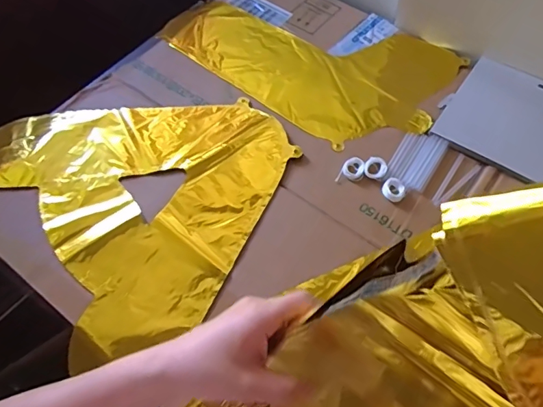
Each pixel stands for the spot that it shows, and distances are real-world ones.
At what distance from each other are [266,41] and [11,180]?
38.2 cm

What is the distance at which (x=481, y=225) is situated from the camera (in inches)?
7.42

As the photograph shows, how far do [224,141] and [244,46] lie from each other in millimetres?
180

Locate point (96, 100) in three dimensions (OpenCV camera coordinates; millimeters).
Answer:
(-235, -140, 649)

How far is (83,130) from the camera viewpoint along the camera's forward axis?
0.612m

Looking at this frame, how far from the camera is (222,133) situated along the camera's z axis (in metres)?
0.588

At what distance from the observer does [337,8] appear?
713 millimetres

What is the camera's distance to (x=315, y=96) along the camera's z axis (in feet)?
2.039

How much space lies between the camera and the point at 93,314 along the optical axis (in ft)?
1.627

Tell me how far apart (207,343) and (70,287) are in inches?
9.63

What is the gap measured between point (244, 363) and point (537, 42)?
0.586 m

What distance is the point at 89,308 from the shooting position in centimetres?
49.7

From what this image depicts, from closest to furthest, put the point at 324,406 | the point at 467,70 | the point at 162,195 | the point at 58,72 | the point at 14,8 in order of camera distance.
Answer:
the point at 324,406
the point at 162,195
the point at 467,70
the point at 14,8
the point at 58,72

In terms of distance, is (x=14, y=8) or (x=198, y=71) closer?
(x=198, y=71)

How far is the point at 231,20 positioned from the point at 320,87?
192mm

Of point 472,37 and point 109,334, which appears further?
point 472,37

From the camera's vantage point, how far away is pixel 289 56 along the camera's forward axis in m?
0.667

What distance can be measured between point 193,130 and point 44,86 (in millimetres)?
663

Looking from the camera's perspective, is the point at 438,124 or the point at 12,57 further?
the point at 12,57

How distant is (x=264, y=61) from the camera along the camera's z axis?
666 millimetres

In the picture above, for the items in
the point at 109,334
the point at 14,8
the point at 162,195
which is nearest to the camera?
the point at 109,334

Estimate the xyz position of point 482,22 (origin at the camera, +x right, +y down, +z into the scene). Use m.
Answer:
(0.294, -0.253, 0.646)

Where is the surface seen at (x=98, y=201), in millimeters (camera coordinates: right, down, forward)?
(-198, -3, 561)
